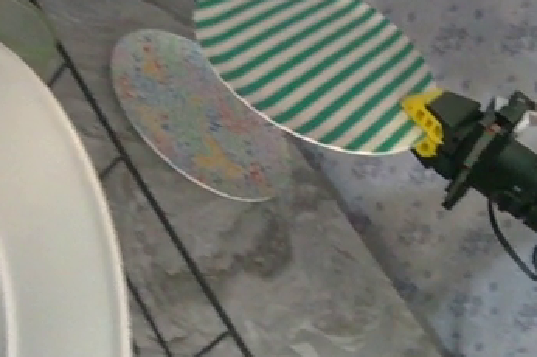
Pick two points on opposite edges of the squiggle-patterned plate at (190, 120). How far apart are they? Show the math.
Actual size ≈ 24.9 cm
Opposite edges: (120, 38), (269, 198)
Size in pixels = √((269 − 120)² + (198 − 38)²) = 219 px
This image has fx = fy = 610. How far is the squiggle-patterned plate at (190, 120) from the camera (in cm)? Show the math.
Depth = focal length × actual size / size in pixels = 610 × 24.9 / 219 = 69.4 cm
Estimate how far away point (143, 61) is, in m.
0.70
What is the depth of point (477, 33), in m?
0.76
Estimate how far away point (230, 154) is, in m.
0.71
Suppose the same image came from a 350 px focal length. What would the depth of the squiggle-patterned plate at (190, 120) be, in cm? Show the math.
Depth = focal length × actual size / size in pixels = 350 × 24.9 / 219 = 39.8 cm
